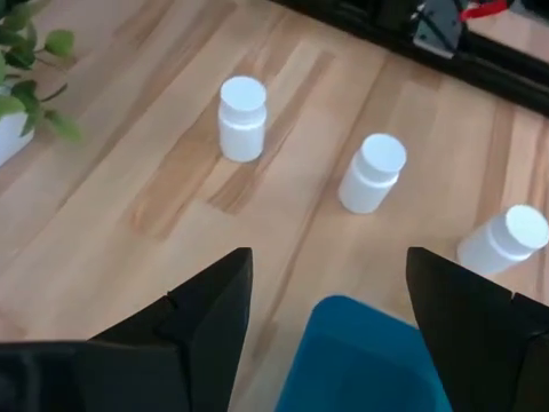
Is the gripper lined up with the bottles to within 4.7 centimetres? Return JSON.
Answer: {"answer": false}
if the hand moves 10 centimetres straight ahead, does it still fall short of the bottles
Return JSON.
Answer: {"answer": true}
